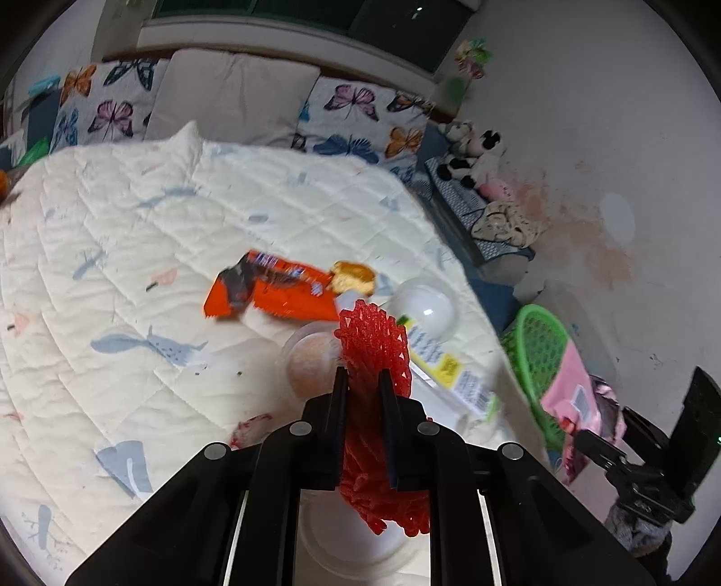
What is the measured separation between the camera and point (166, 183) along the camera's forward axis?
0.26 m

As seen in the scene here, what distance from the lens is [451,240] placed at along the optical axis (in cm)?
113.4

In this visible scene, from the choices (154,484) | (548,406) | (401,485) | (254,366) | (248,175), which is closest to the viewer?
(401,485)

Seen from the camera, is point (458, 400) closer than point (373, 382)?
No

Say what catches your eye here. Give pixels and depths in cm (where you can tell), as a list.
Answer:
- red foam net [373, 347]
- orange wrapper [270, 292]: 18.2 cm
- gold candy wrapper [353, 276]: 27.1 cm
- white quilt [134, 252]: 20.0 cm
- clear plastic bottle [432, 351]

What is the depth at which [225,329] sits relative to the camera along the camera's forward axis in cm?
20.1

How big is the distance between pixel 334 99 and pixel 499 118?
0.90 metres

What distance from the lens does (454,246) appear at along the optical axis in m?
1.11

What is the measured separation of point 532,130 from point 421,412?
1448 mm

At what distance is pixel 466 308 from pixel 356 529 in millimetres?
287

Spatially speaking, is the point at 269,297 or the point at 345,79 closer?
the point at 269,297

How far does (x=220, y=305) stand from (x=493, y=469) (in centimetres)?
18.6

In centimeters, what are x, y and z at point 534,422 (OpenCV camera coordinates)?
(21.5, 14.2, 27.1)

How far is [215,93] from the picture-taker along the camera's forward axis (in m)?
0.64

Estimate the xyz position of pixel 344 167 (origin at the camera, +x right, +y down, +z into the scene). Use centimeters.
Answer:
(-2.8, -25.2, 45.8)

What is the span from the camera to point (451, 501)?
4.8 centimetres

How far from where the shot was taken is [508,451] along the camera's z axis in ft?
0.21

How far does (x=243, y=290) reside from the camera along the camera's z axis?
180 millimetres
